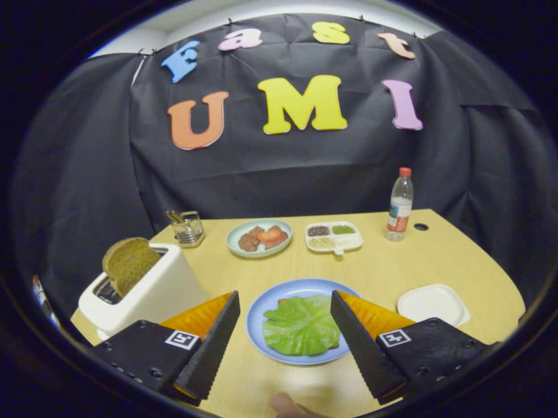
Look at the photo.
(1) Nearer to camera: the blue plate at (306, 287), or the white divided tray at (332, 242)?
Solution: The blue plate
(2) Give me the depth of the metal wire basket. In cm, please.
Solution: 51.2 centimetres
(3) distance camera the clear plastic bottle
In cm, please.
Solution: 43.0 centimetres
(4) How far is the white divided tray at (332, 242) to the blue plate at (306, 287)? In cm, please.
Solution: 19.7 centimetres
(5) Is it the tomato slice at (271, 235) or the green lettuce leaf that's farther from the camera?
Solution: The tomato slice
